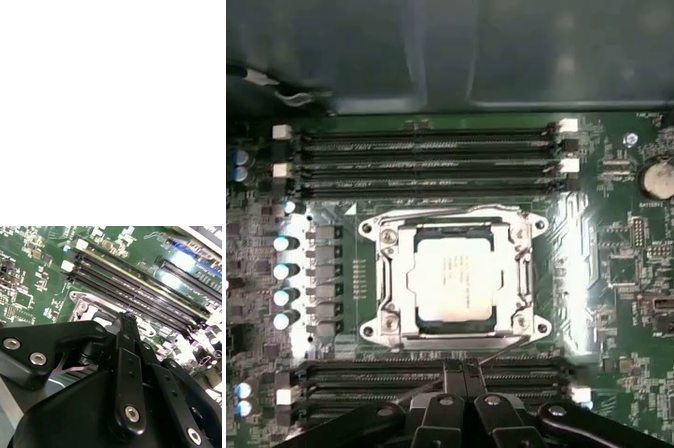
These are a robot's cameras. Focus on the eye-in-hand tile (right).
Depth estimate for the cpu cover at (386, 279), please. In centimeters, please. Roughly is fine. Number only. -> 20
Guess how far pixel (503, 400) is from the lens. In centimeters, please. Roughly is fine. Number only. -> 11
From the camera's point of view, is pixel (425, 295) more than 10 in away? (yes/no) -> No.
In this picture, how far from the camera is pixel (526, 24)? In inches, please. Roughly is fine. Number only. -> 5
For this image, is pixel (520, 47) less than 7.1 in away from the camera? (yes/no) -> Yes.
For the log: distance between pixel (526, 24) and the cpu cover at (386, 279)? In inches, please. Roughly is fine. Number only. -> 5
